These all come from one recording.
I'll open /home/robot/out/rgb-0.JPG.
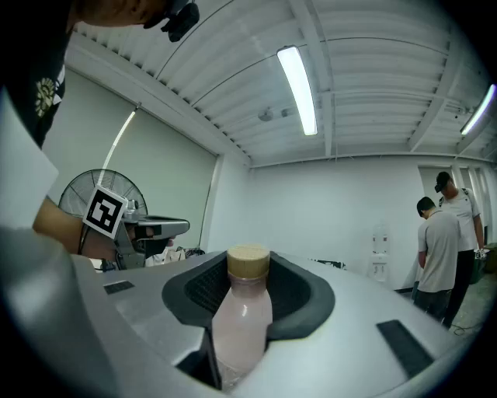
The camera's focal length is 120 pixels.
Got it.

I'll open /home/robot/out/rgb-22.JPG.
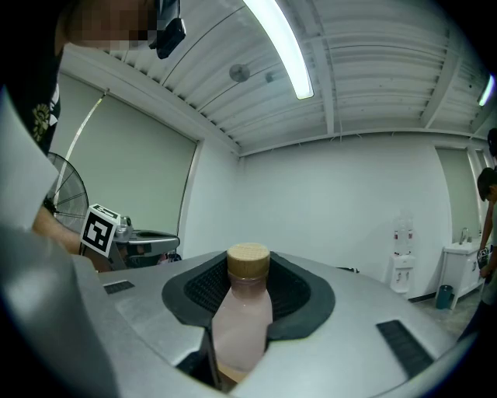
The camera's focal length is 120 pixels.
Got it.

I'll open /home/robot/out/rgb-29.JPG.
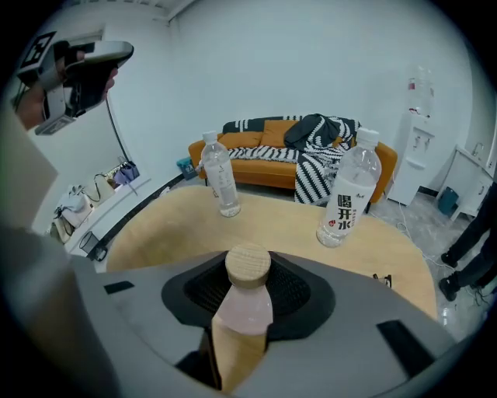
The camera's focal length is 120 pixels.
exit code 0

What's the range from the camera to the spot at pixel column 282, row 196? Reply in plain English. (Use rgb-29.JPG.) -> Somewhere near 1.04 m.
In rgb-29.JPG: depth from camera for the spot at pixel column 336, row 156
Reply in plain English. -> Maybe 0.68 m.
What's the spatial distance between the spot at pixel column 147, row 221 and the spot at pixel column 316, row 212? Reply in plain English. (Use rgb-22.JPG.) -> Around 2.55 m, point to point.
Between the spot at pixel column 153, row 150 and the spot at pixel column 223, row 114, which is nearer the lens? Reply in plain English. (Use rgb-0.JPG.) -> Should be the spot at pixel column 153, row 150.
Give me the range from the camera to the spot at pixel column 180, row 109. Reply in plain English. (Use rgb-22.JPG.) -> Around 1.43 m.
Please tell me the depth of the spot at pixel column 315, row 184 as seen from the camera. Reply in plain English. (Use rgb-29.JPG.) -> The camera is 0.74 m from the spot at pixel column 315, row 184.
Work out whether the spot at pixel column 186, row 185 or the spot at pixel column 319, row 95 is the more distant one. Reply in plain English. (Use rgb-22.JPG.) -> The spot at pixel column 186, row 185, I'd say.
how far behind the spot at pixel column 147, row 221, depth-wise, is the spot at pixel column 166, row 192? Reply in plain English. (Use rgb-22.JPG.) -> The spot at pixel column 166, row 192 is farther by 0.25 m.
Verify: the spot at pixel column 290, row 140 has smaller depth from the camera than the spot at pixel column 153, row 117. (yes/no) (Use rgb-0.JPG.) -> No.
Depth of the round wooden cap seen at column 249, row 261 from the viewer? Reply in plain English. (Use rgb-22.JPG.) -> 0.08 m.
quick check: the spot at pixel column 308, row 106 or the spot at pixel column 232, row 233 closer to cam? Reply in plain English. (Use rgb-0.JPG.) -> The spot at pixel column 308, row 106 is closer to the camera.
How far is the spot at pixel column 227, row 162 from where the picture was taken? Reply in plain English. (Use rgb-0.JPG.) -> About 2.55 m.
